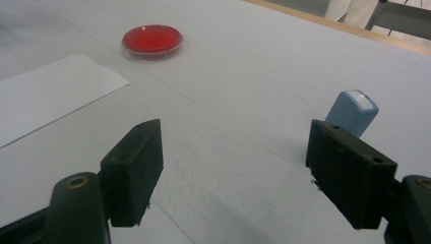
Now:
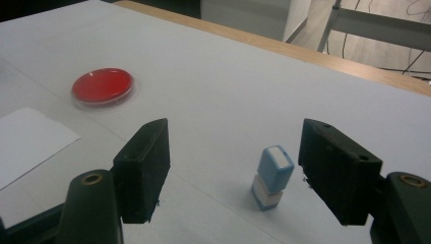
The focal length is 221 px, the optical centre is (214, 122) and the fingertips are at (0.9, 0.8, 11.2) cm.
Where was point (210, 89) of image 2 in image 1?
[260, 54]
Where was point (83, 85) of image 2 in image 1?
[135, 37]
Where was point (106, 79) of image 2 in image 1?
[156, 34]
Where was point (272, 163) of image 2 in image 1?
[352, 105]
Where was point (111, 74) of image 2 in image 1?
[162, 30]
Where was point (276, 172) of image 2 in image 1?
[358, 114]
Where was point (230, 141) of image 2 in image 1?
[283, 101]
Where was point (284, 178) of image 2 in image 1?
[365, 121]
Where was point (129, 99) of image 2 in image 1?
[178, 54]
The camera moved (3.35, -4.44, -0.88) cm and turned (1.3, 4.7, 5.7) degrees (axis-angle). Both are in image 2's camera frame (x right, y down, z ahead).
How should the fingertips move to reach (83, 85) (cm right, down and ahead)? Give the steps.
In image 1: (135, 37)
Lens distortion: small
Without the rotation = (135, 37) rotated by (-1.3, -4.7, -5.7) degrees = (107, 49)
Parallax in y = 49 - 85 = -36 px
Pixels from centre = 49 - 122 = -73 px
Depth = (focal length · move down - pixels from centre · move ahead) / parallax = (221 · (-4.44) - (-73) · (-0.88)) / (-36) = (-981.24 - 64.24) / (-36) = -1045.48 / (-36) = 29.0 cm
Right of the camera = (x - centre x) · depth / focal length = (83 - 214) · 29.0 / 221 = -17.2 cm
Down from the camera = (y - centre y) · depth / focal length = (85 - 122) · 29.0 / 221 = -4.9 cm
From the fingertips = (right, down, depth) - fingertips = (-17.2, -4.9, 29.0) - (0.9, 0.8, 11.2) = (-18.1, -5.7, 17.8) cm
Between the fingers? no
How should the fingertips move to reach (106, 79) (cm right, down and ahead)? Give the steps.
In image 1: (156, 34)
Lens distortion: small
Without the rotation = (156, 34) rotated by (-1.3, -4.7, -5.7) degrees = (128, 45)
Parallax in y = 45 - 79 = -34 px
Pixels from centre = 45 - 122 = -77 px
Depth = (focal length · move down - pixels from centre · move ahead) / parallax = (221 · (-4.44) - (-77) · (-0.88)) / (-34) = (-981.24 - 67.76) / (-34) = -1049 / (-34) = 30.9 cm
Right of the camera = (x - centre x) · depth / focal length = (106 - 214) · 30.9 / 221 = -15.1 cm
Down from the camera = (y - centre y) · depth / focal length = (79 - 122) · 30.9 / 221 = -6.0 cm
From the fingertips = (right, down, depth) - fingertips = (-15.1, -6.0, 30.9) - (0.9, 0.8, 11.2) = (-16.0, -6.8, 19.7) cm
Between the fingers? no
